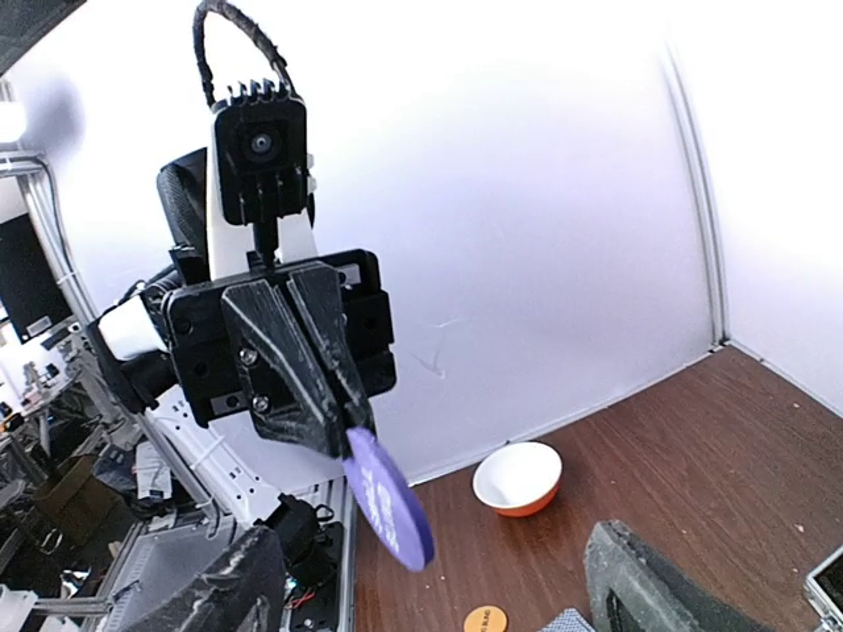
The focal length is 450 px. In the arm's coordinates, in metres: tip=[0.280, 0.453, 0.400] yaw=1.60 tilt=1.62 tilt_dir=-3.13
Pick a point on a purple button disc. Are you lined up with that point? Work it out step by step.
Purple button disc: at (387, 500)
Spot straight below the gripper: below the picture
Offset right in the picture: about -0.012 m
Offset up in the picture: about 0.018 m
Picture right, in the arm's axes = (cos(yaw), sin(yaw)) = (cos(1.60), sin(1.60)) = (-0.029, 1.000)
Picture up, in the arm's axes = (-sin(yaw), cos(yaw)) = (-1.000, -0.029)
Move = offset right * picture right + offset up * picture up = -0.012 * (-0.029, 1.000) + 0.018 * (-1.000, -0.029) = (-0.018, -0.013) m
Goal = tip + move = (0.280, 0.453) + (-0.018, -0.013) = (0.262, 0.440) m
Length of the move = sqrt((-0.018)^2 + (-0.013)^2) = 0.022 m
Lined up (within 0.02 m)? 0.022 >= 0.02, so no
